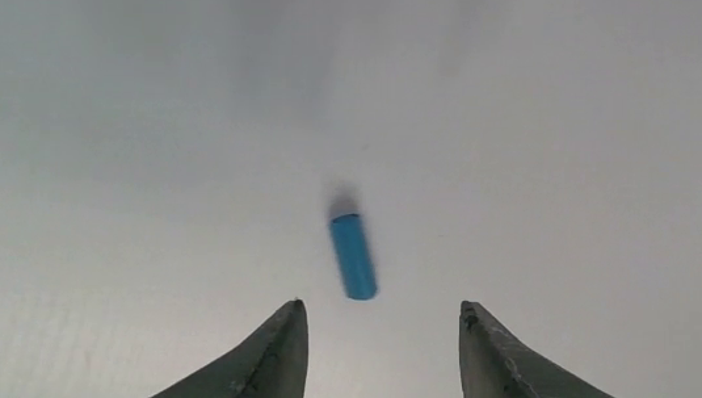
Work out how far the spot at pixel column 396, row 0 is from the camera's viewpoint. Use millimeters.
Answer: 200
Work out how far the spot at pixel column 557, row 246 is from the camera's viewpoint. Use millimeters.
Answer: 239
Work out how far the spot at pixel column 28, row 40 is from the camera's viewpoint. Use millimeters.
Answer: 172
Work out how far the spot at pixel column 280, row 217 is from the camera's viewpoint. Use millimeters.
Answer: 202
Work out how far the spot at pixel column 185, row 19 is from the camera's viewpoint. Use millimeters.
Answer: 183
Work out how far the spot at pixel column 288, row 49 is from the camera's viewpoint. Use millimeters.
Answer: 193
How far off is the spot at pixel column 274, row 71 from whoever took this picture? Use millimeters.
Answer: 193
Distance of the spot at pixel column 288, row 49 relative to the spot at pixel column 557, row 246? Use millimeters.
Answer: 138
